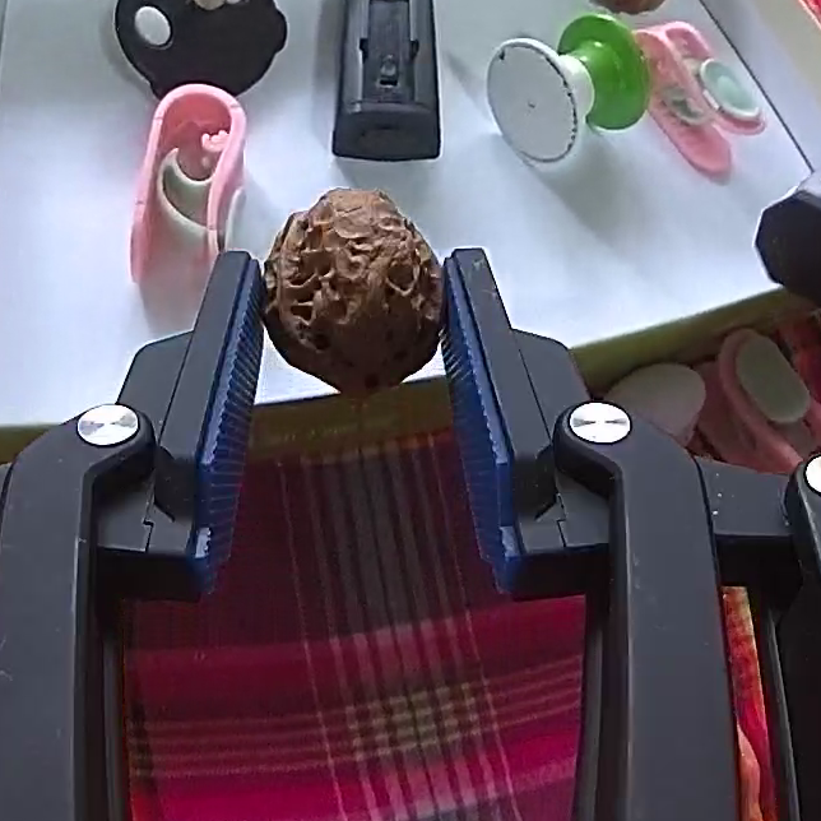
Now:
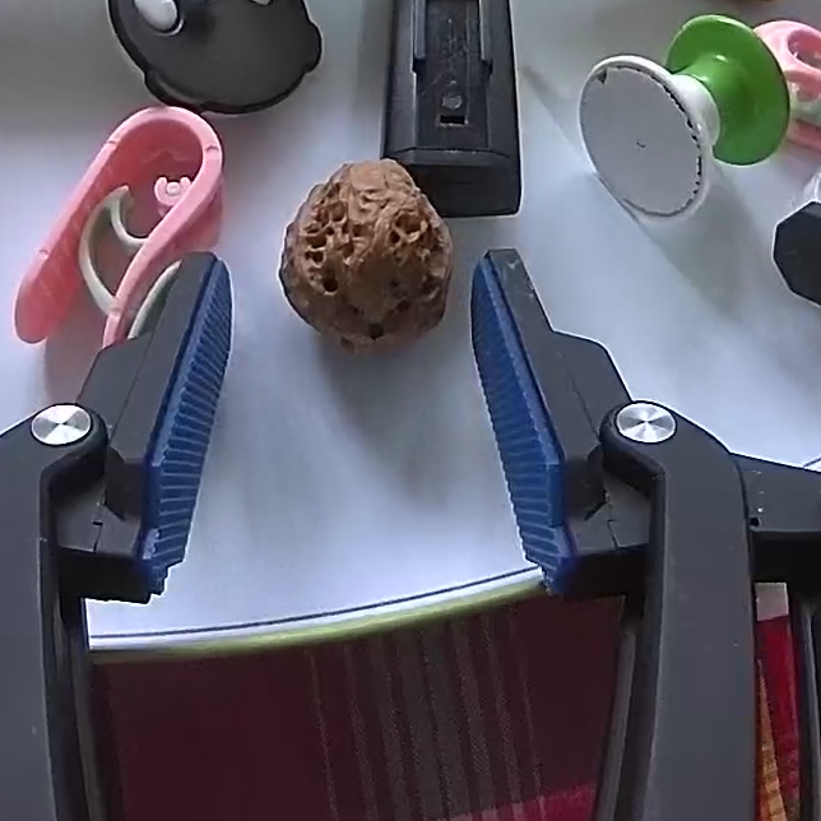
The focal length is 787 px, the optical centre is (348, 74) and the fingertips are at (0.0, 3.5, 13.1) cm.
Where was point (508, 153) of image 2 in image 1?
[429, 107]
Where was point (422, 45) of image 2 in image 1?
[366, 30]
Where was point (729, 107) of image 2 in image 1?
[602, 81]
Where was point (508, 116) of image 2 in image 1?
[430, 82]
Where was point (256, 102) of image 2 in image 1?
[241, 78]
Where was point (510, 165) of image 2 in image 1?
[431, 117]
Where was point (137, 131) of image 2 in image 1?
[179, 101]
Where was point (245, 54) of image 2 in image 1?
[231, 39]
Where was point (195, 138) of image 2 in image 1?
[224, 107]
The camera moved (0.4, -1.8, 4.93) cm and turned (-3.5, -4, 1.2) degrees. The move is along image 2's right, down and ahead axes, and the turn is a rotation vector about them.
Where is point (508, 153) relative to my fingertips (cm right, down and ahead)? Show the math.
Same point in image 1: (429, 107)
Lens distortion: small
With the camera's turn undone = (429, 107) rotated by (3.5, 4, -1.2) degrees = (485, 57)
Parallax in y = 57 - 153 = -96 px
Pixels from centre = 57 - 74 = -17 px
Depth = (focal length * move down - pixels from centre * move ahead) / parallax = (787 * (-1.8) - (-17) * 4.93) / (-96) = (-1416.6 - (-83.81)) / (-96) = -1332.79 / (-96) = 13.9 cm
Right of the camera = (x - centre x) * depth / focal length = (508 - 348) * 13.9 / 787 = 2.8 cm
Down from the camera = (y - centre y) * depth / focal length = (153 - 74) * 13.9 / 787 = 1.4 cm
Offset = (right, down, depth) - fingertips = (2.8, 1.4, 13.9) - (0.0, 3.5, 13.1) = (2.8, -2.1, 0.8) cm
Between the fingers? maybe
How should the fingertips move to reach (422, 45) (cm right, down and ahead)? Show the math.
Same point in image 1: (366, 30)
Lens distortion: small
With the camera's turn undone = (366, 30) rotated by (3.5, 4, -1.2) degrees = (420, -20)
Parallax in y = -20 - 45 = -65 px
Pixels from centre = -20 - 74 = -94 px
Depth = (focal length * move down - pixels from centre * move ahead) / parallax = (787 * (-1.8) - (-94) * 4.93) / (-65) = (-1416.6 - (-463.42)) / (-65) = -953.18 / (-65) = 14.7 cm
Right of the camera = (x - centre x) * depth / focal length = (422 - 348) * 14.7 / 787 = 1.4 cm
Down from the camera = (y - centre y) * depth / focal length = (45 - 74) * 14.7 / 787 = -0.5 cm
Offset = (right, down, depth) - fingertips = (1.4, -0.5, 14.7) - (0.0, 3.5, 13.1) = (1.4, -4.0, 1.6) cm
Between the fingers? no
